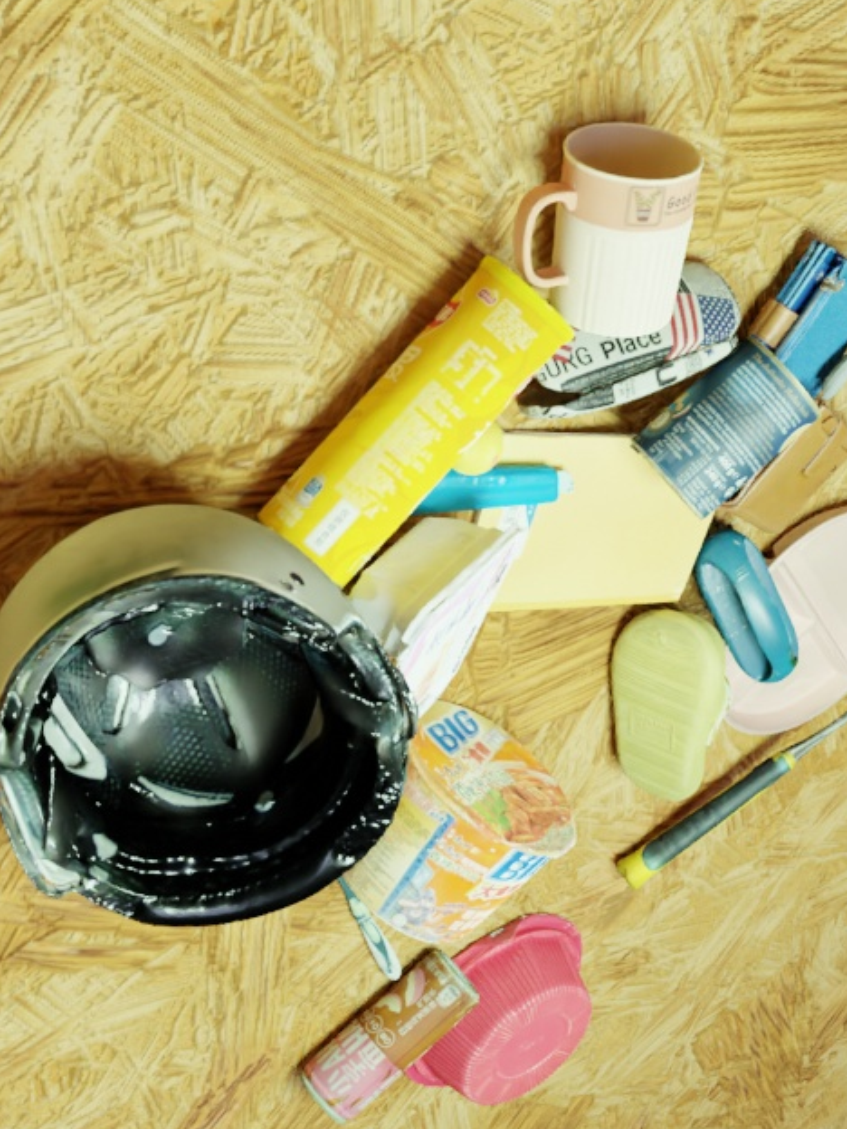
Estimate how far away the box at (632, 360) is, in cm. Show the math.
Opposite edges: (528, 418), (728, 285)
Physical size parallel to the image plane ≈ 15.6 cm
Size in the image = sqrt((728 - 528)^2 + (418 - 285)^2) = 240 px
Focal length ≈ 1660 px
Depth = focal length * physical size / size in the image = 1660 * 15.6 / 240 = 107.9 cm
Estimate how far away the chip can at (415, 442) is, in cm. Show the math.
Opposite edges: (532, 288), (301, 551)
Physical size parallel to the image plane ≈ 21.0 cm
Size in the image = sqrt((532 - 301)^2 + (551 - 288)^2) = 350 px
Depth = focal length * physical size / size in the image = 1660 * 21.0 / 350 = 99.6 cm
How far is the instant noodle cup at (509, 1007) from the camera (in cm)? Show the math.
Opposite edges: (553, 914), (476, 1103)
Physical size parallel to the image plane ≈ 17.7 cm
Size in the image = sqrt((553 - 476)^2 + (1103 - 914)^2) = 204 px
Depth = focal length * physical size / size in the image = 1660 * 17.7 / 204 = 144.0 cm
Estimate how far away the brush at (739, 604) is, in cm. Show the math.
Opposite edges: (710, 531), (784, 678)
Physical size parallel to the image plane ≈ 12.7 cm
Size in the image = sqrt((784 - 710)^2 + (678 - 531)^2) = 165 px
Depth = focal length * physical size / size in the image = 1660 * 12.7 / 165 = 127.8 cm
